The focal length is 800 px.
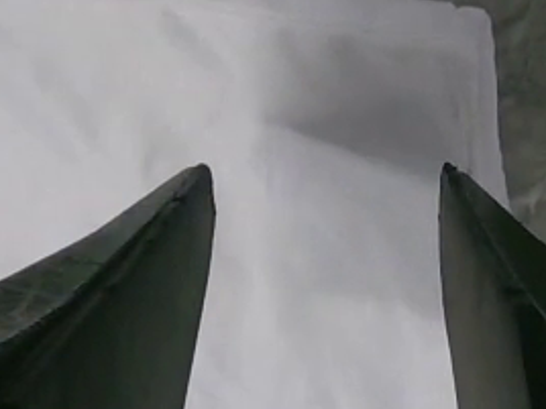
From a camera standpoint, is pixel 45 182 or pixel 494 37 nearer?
pixel 494 37

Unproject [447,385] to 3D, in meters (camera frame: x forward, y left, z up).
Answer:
(0.205, -0.044, -0.045)

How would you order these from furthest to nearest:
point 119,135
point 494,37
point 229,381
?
point 229,381, point 119,135, point 494,37

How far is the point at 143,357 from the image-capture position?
0.353 ft

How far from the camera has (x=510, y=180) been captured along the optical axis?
169 mm

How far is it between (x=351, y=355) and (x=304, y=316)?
16 millimetres

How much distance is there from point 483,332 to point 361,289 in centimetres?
9.8

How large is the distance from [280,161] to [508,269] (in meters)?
0.090

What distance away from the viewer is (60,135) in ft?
0.613

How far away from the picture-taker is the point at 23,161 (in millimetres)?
193

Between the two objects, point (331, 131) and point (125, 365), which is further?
point (331, 131)

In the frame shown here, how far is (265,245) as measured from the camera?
192 millimetres

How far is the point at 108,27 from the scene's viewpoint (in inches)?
6.65

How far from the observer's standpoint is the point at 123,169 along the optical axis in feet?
0.620

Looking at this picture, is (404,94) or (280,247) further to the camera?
(280,247)

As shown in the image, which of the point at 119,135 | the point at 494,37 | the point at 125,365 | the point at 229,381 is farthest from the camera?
the point at 229,381

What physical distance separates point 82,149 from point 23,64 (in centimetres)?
2.3

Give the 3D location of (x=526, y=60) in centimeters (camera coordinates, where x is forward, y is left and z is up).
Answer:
(15.3, -5.0, 2.8)

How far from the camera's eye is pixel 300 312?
0.202 meters

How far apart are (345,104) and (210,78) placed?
0.096ft

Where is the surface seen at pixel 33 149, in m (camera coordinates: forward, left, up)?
(0.191, 0.055, 0.013)

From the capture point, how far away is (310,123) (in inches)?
6.75

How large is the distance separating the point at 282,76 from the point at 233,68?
0.035 ft
